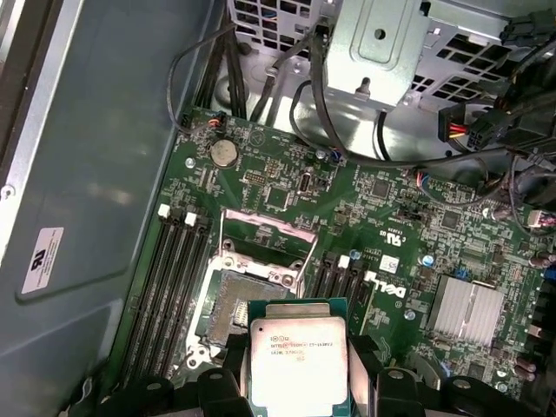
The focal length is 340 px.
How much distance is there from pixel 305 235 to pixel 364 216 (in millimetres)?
48

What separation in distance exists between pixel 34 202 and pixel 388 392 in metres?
0.147

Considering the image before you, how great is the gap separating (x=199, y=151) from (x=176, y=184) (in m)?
0.031

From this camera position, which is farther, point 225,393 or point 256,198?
point 256,198

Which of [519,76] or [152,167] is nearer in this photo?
[519,76]

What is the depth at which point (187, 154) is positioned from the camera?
0.266 m

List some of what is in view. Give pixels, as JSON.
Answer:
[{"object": "cpu cover", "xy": [271, 225]}]

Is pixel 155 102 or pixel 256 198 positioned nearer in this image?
pixel 155 102

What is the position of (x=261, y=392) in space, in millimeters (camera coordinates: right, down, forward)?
(-7, 76, 145)

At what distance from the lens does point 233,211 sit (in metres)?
0.209

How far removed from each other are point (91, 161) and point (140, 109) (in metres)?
0.050

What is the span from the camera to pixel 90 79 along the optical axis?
0.491 feet

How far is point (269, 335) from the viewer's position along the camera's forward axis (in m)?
0.146

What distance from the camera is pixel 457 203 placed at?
0.259 metres

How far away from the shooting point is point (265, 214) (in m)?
0.264

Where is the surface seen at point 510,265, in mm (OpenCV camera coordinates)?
(179, 40, 262)

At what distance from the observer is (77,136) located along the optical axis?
153 millimetres

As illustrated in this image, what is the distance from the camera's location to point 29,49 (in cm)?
11.8
